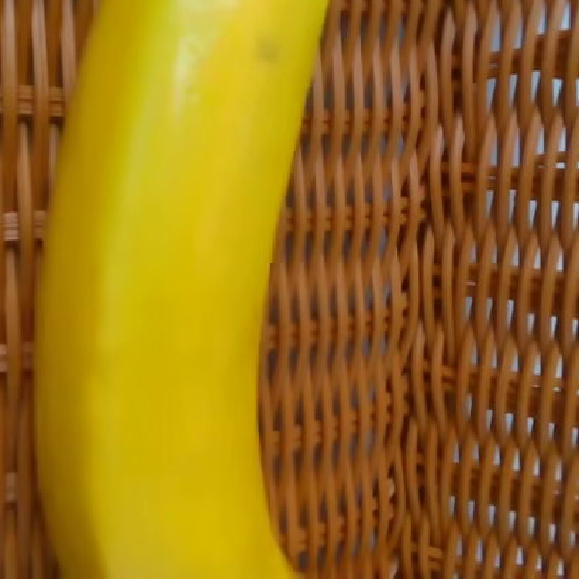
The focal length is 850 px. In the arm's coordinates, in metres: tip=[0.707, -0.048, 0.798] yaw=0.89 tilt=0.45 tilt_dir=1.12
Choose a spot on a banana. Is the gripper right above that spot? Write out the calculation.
Banana: pixel (164, 269)
Going straight down, the gripper lands at: (231, 392)
Error right in the picture ≈ -0.011 m
Error up in the picture ≈ 0.023 m
Picture right, in the arm's axes = (cos(yaw), sin(yaw)) = (cos(0.89), sin(0.89)) = (0.629, 0.777)
Picture up, in the arm's axes = (-sin(yaw), cos(yaw)) = (-0.777, 0.629)
Move = error right · picture right + error up · picture up = -0.011 · (0.629, 0.777) + 0.023 · (-0.777, 0.629) = (-0.025, 0.006) m
New position = tip + move = (0.707, -0.048) + (-0.025, 0.006) = (0.682, -0.042) m
Distance to move = √((-0.025)² + 0.006²) = 0.026 m
Lined up (within 0.02 m)? 0.026 ≥ 0.02, so no
